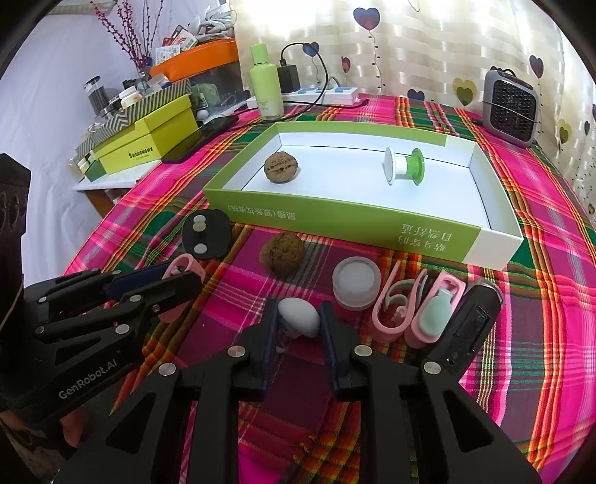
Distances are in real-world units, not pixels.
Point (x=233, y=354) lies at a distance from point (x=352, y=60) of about 61.6 cm.
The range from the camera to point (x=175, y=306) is 11.8 cm.
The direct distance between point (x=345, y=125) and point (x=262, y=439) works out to 28.3 cm.
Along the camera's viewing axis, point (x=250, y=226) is 18.6 cm out.
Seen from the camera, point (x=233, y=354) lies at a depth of 7.5 cm.
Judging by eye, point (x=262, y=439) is 8.6 cm from the camera.
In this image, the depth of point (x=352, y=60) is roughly 40.3 cm.
